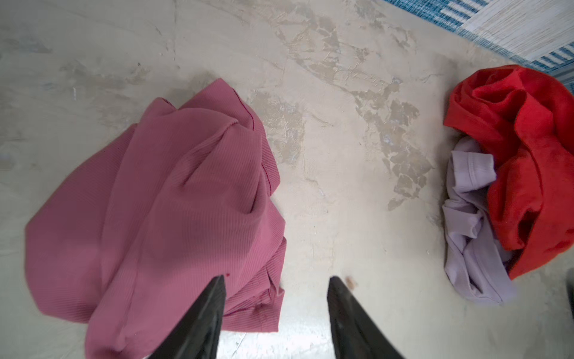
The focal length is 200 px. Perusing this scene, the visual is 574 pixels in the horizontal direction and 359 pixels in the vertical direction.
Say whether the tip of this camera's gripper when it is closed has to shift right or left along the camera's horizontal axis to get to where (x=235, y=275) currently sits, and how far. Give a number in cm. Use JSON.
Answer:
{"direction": "left", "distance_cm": 2.9}

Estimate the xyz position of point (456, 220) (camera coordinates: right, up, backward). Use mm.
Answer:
(261, -64, -291)

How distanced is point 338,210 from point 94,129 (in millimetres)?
280

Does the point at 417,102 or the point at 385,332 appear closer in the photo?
the point at 385,332

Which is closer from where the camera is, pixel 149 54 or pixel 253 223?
pixel 253 223

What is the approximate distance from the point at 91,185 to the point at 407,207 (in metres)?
0.370

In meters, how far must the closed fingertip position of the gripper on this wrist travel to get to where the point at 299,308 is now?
0.166

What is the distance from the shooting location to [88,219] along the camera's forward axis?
0.143m

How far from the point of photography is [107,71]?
20.6 centimetres

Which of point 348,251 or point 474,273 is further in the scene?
point 474,273

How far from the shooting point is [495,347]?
0.310 metres

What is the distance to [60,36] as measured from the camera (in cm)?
19.9

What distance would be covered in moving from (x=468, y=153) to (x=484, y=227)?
3.90 inches

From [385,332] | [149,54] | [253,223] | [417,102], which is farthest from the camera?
[417,102]

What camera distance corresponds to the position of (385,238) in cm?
27.9

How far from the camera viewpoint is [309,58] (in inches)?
11.26

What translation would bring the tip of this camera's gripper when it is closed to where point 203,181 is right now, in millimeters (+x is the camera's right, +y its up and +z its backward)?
(-47, 46, -38)

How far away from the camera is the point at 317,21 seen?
0.301 metres

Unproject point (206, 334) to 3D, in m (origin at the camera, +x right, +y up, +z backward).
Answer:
(-0.025, -0.053, -0.071)

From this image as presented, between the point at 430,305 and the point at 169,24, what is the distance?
1.587ft

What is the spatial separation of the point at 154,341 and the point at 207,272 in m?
0.086

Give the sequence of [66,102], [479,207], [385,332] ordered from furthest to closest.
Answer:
[479,207]
[385,332]
[66,102]

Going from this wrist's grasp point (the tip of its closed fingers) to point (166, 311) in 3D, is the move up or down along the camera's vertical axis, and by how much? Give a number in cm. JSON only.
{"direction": "down", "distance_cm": 4.2}

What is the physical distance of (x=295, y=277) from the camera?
0.233 metres

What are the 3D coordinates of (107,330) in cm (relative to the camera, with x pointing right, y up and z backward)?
(-12.0, -10.4, -14.3)

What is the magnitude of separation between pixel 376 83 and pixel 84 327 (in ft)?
1.432

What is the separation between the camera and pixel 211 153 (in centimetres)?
13.9
